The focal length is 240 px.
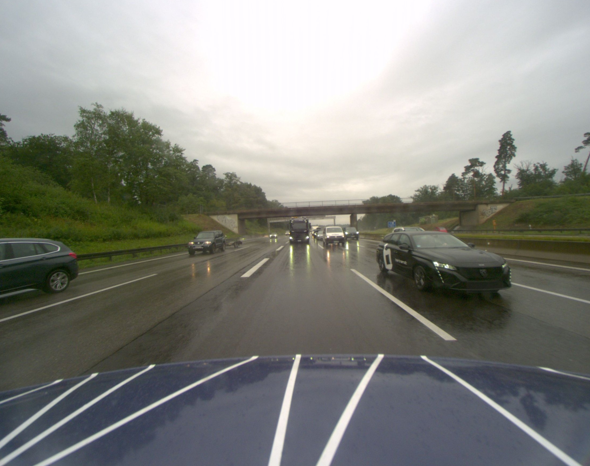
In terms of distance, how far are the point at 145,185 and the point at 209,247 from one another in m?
18.2

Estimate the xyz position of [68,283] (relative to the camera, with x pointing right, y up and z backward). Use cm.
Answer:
(-674, -152, -742)

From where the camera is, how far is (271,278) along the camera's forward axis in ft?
28.5

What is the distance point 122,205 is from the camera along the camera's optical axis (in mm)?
28267

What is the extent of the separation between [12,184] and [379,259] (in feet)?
72.3

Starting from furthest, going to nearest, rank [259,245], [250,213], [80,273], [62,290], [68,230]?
[250,213], [259,245], [68,230], [80,273], [62,290]

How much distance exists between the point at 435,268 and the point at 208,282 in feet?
22.2

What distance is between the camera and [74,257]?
774 centimetres

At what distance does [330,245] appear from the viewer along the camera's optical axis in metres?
26.9

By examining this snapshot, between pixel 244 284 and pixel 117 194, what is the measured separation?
1133 inches

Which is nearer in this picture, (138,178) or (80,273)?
(80,273)

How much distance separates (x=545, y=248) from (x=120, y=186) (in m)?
33.1

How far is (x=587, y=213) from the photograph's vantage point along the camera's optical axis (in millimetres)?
30951

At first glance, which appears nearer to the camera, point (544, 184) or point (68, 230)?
point (68, 230)

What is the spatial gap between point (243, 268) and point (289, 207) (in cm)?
3832

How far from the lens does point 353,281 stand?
785 cm

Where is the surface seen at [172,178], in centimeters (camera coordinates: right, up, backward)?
(-1649, 738, -3339)

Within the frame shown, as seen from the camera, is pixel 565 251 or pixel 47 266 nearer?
pixel 47 266

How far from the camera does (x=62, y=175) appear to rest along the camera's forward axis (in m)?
59.4

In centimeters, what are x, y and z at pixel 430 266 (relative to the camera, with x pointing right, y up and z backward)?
(334, -81, -592)

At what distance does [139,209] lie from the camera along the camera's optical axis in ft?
93.5

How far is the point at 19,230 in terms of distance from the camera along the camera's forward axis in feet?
46.2

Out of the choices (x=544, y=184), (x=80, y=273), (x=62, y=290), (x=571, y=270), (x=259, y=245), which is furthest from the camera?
(x=544, y=184)
